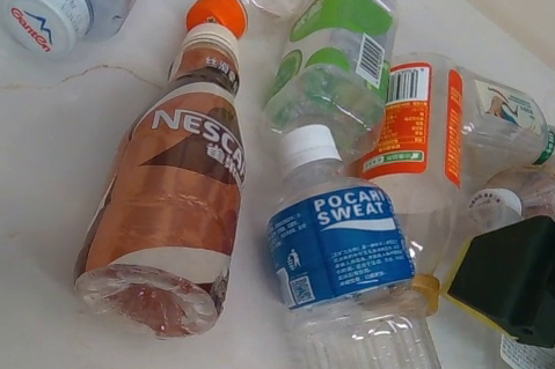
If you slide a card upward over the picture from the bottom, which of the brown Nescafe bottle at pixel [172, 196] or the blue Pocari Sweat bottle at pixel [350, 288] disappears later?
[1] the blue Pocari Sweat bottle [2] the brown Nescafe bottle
[2]
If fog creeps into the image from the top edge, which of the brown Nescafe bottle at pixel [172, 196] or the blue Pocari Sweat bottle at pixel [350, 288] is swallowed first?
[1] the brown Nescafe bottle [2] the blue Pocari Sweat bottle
[1]
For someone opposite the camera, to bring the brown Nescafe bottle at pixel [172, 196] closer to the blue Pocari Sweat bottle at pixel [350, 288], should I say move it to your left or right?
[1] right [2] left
[2]
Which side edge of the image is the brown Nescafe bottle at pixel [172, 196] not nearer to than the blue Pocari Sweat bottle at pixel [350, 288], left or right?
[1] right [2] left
[1]
